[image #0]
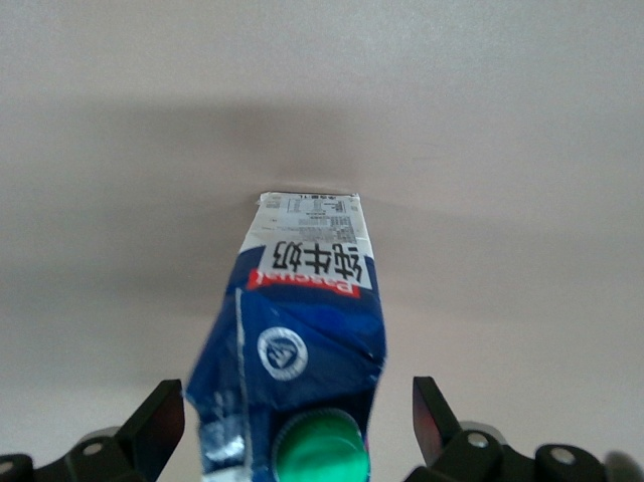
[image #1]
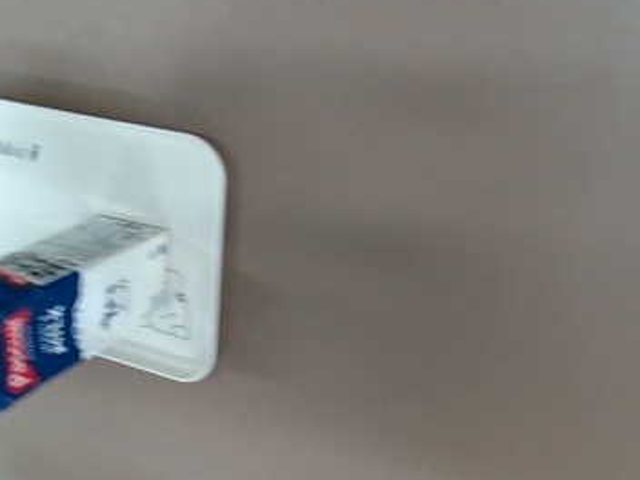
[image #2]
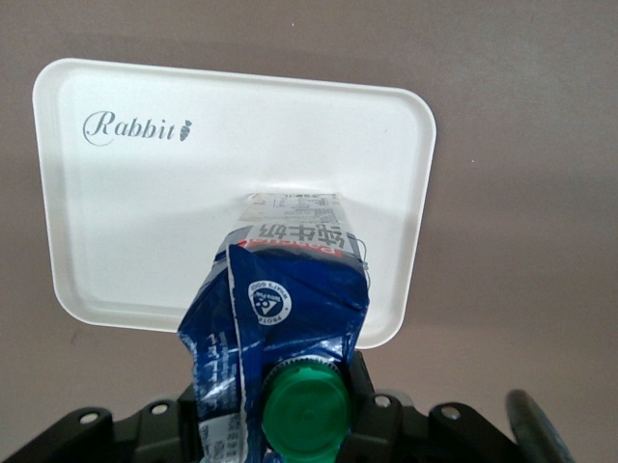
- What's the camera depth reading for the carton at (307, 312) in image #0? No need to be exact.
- ~144 millimeters
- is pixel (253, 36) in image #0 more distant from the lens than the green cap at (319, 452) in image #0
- yep
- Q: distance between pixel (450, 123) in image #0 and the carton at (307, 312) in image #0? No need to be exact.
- ~197 millimeters
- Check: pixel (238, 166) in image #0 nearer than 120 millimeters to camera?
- nope
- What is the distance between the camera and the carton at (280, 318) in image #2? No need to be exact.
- ~125 millimeters
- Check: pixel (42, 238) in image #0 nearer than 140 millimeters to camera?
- nope
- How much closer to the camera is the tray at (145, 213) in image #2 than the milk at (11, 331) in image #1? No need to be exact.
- 137 millimeters
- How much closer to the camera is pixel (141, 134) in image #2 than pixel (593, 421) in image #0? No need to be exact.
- 101 millimeters
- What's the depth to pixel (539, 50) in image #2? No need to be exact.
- ~275 millimeters
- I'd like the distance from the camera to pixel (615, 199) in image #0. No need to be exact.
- ~300 millimeters
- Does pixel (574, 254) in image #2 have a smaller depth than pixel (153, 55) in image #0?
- nope
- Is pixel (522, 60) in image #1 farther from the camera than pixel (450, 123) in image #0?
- yep
